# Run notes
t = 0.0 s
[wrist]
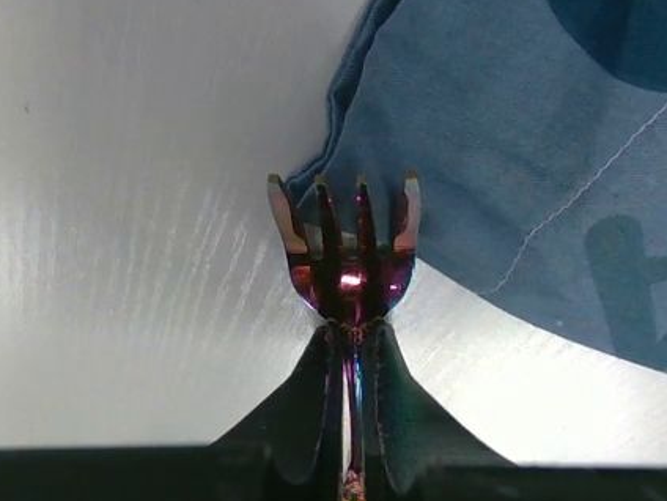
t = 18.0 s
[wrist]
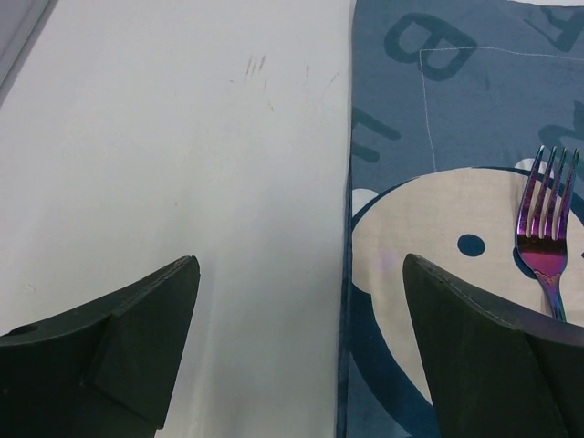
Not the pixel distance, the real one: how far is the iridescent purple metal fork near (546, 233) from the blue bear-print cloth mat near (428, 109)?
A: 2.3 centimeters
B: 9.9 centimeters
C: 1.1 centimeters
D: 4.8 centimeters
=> B
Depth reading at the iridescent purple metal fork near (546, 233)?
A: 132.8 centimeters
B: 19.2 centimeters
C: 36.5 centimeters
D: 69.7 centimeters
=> B
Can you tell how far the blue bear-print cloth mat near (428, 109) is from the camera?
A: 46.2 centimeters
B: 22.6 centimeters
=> B
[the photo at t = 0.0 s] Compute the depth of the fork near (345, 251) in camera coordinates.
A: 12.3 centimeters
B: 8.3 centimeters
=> A
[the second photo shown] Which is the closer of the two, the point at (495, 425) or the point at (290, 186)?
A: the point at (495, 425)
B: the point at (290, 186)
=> A
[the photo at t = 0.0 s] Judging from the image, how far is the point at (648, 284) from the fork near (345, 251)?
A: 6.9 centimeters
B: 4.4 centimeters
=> A
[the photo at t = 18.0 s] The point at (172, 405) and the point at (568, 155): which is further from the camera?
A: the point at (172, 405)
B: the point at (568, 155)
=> B
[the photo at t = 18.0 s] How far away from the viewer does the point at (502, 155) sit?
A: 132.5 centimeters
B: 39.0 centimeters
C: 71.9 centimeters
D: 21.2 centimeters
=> D
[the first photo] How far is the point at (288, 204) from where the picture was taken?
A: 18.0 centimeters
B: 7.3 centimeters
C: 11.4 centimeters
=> C
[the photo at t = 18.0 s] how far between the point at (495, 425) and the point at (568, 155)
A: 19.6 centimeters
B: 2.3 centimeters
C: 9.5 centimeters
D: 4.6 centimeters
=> A
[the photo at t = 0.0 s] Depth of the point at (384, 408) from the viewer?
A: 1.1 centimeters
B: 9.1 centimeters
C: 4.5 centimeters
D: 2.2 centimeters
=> B
